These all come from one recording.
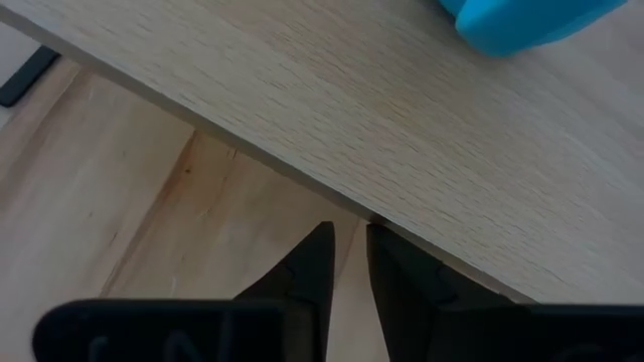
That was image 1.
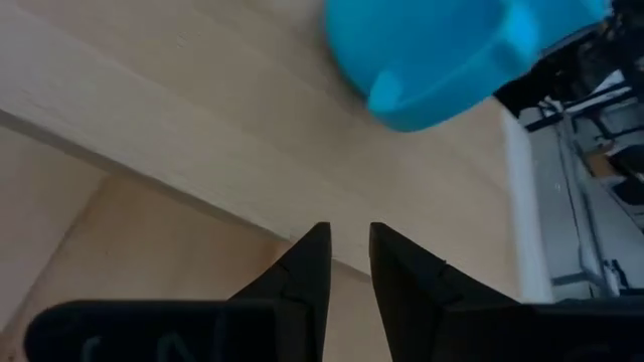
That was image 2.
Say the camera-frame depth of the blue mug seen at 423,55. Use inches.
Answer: 4.7 inches.
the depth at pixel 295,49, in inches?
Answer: 5.9 inches.
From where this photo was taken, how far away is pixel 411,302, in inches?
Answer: 2.8 inches.
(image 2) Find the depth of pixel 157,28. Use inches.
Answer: 4.3 inches.
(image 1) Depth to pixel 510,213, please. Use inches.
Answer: 4.8 inches.
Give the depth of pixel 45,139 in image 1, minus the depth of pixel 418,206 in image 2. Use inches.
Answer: 1.3 inches.
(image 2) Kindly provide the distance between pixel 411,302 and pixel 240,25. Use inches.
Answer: 4.8 inches.
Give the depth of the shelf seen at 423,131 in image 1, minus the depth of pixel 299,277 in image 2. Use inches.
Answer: 1.9 inches.
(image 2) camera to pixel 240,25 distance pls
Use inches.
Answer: 5.2 inches.
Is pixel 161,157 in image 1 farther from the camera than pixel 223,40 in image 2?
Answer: Yep.
